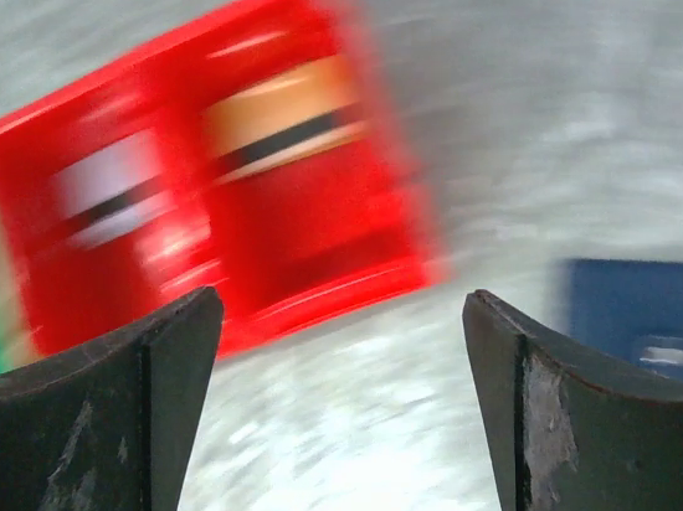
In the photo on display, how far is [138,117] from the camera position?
31.2cm

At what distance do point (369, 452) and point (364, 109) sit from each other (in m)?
0.224

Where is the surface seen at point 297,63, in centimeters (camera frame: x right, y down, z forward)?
(-2.8, -12.3, 30.9)

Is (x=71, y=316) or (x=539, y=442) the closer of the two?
(x=539, y=442)

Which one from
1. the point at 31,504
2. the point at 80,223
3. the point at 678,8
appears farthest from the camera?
the point at 80,223

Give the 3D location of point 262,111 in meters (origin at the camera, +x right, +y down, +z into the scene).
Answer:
(-0.052, -0.097, 0.325)

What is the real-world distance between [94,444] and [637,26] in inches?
13.39

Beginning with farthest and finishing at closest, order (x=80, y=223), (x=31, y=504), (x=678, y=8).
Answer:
(x=80, y=223) > (x=678, y=8) > (x=31, y=504)

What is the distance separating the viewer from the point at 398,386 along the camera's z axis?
0.316 metres

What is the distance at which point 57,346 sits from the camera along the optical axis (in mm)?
303

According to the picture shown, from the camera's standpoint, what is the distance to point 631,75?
281mm

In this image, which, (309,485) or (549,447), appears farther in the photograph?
(309,485)

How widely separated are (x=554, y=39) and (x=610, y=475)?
11.68 inches

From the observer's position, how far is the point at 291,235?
1.084ft

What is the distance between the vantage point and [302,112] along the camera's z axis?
0.321m

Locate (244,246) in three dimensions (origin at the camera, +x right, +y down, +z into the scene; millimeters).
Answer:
(-64, -6, 326)

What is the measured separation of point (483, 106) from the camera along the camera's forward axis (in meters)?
0.302

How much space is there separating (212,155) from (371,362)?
0.570 feet

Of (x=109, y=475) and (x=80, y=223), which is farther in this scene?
(x=80, y=223)

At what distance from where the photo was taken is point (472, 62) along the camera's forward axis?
0.993ft

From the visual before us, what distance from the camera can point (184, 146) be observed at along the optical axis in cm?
30.6

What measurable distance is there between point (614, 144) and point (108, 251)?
0.342m

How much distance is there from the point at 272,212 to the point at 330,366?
0.362ft
